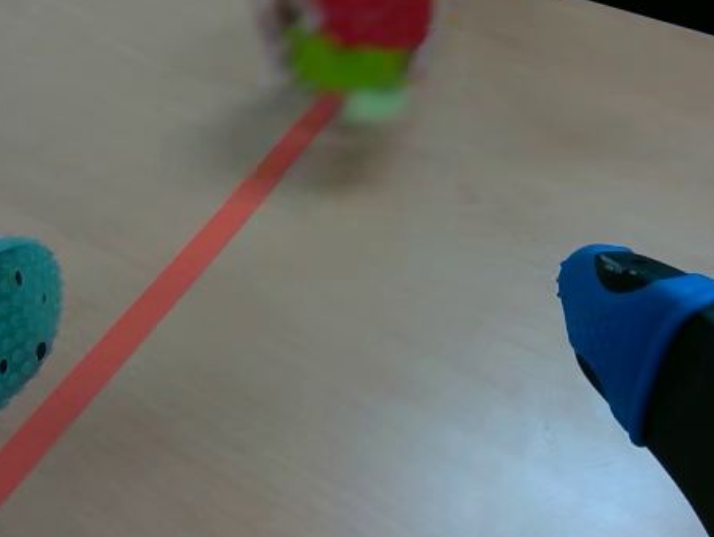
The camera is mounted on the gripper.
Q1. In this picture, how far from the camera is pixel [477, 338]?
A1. Around 13.1 in

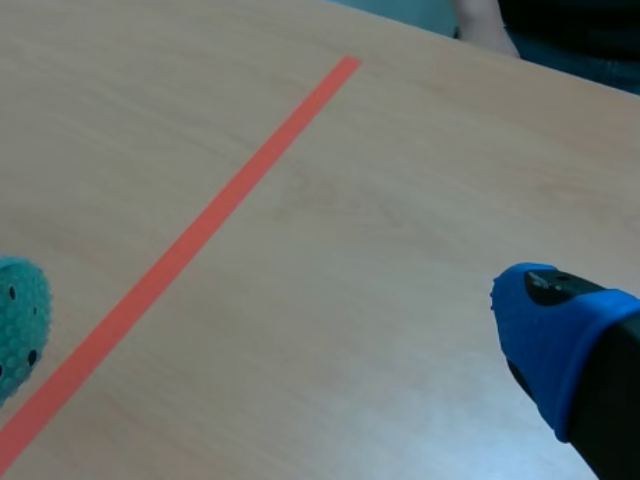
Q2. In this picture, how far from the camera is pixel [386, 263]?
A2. Around 15.8 in

